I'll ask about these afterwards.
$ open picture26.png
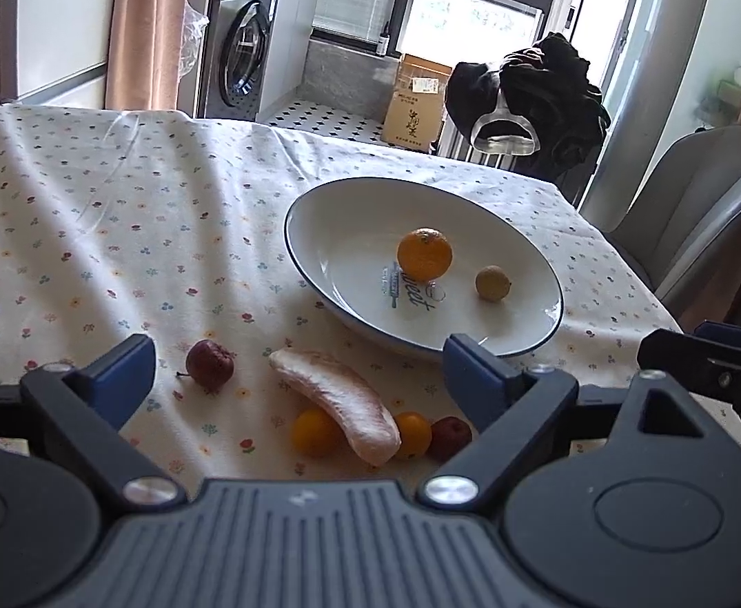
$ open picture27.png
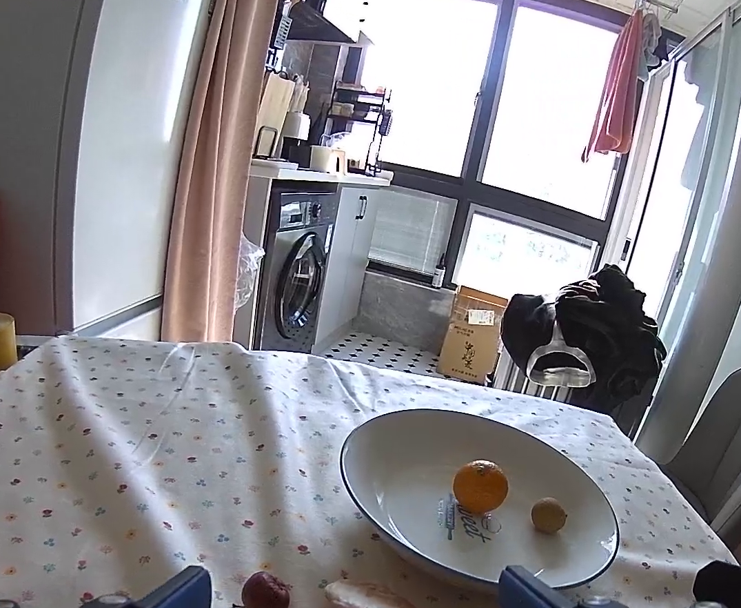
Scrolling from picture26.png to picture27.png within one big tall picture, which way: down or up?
Up.
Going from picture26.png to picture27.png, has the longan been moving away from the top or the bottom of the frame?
The top.
